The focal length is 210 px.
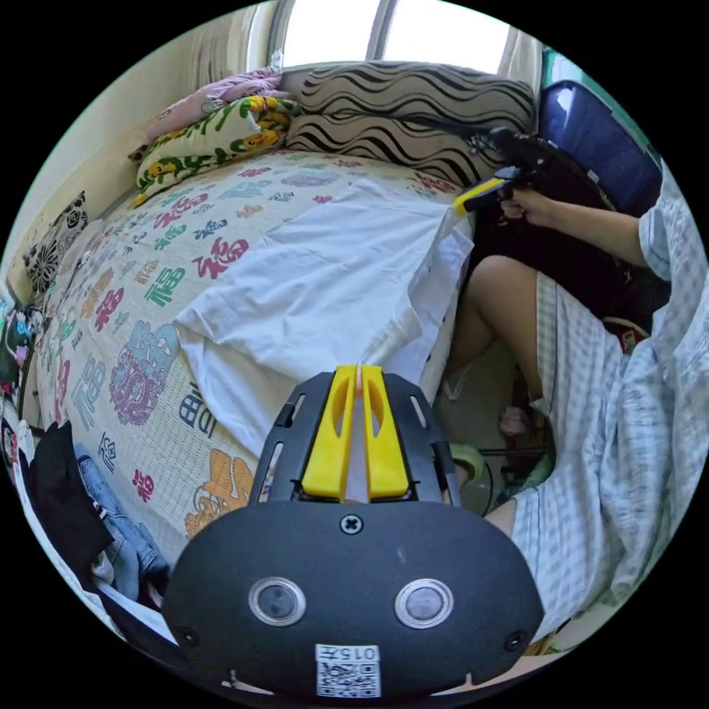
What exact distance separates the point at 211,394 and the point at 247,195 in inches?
21.67

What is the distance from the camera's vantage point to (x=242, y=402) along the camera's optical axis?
225 millimetres

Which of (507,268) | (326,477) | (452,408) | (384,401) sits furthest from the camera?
(452,408)

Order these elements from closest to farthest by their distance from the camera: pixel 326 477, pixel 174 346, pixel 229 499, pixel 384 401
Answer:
pixel 326 477 → pixel 384 401 → pixel 229 499 → pixel 174 346

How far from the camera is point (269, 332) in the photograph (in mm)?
251

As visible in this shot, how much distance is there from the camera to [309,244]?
32.6 cm

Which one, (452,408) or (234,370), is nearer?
(234,370)

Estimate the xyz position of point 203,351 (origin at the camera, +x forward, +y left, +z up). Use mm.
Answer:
(238, 213, 14)

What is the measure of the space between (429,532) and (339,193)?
62.8 cm

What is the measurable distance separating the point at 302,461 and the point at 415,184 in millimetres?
816

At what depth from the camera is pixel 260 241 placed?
32.6 cm

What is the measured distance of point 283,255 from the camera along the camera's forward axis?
1.007ft

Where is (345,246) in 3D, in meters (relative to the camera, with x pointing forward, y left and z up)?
(0.336, 0.023, 0.204)

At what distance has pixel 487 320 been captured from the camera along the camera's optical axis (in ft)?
1.242

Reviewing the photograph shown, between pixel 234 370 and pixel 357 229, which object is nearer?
pixel 234 370

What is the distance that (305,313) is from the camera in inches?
10.84

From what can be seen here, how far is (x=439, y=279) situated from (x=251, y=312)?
1.007 ft

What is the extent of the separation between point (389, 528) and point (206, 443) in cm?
26.2

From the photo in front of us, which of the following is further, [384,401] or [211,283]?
[211,283]

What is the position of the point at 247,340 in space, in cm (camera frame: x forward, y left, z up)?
(24.1, 14.0, 2.6)

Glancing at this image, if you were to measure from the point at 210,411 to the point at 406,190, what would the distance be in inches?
28.38

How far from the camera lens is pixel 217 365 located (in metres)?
0.238

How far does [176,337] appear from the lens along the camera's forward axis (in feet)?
0.810
